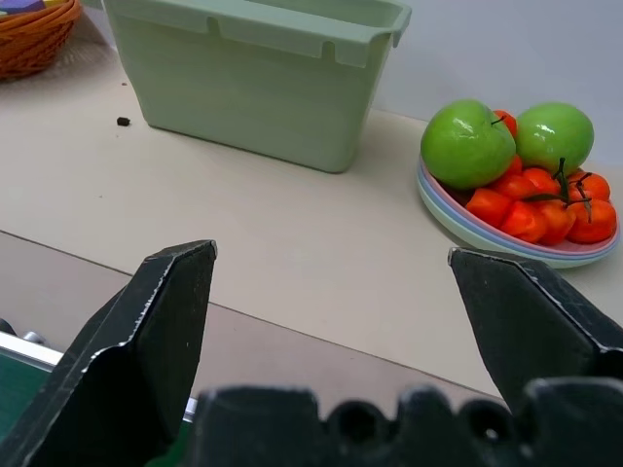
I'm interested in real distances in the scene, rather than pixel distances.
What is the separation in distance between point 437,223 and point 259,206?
0.158m

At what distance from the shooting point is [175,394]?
2.76 inches

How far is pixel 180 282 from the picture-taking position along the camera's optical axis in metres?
0.074

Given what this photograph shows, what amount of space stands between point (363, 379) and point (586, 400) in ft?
0.601

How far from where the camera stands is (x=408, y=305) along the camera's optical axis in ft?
0.878

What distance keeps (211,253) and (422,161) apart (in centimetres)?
29.0

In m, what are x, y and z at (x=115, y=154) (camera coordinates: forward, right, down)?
(0.373, -0.185, -0.076)

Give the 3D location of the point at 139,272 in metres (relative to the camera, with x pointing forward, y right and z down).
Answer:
(0.071, -0.031, 0.008)

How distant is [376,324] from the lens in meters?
0.253

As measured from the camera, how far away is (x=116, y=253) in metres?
0.273

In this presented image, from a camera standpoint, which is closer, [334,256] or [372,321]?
[372,321]

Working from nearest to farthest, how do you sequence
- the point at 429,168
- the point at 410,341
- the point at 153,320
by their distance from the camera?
the point at 153,320 < the point at 410,341 < the point at 429,168

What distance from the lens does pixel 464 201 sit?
0.327 m

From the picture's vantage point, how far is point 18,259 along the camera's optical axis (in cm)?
25.8

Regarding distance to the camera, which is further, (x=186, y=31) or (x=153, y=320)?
(x=186, y=31)

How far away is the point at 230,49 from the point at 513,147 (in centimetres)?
24.5

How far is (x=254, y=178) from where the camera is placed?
0.367 meters

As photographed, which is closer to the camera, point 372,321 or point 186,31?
point 372,321

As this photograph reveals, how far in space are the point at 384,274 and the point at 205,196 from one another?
0.168 meters

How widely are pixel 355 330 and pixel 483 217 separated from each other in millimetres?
145

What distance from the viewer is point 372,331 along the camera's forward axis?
0.817 feet

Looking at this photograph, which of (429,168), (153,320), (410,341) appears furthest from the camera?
(429,168)

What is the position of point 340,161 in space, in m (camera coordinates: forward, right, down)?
(0.372, 0.033, -0.069)
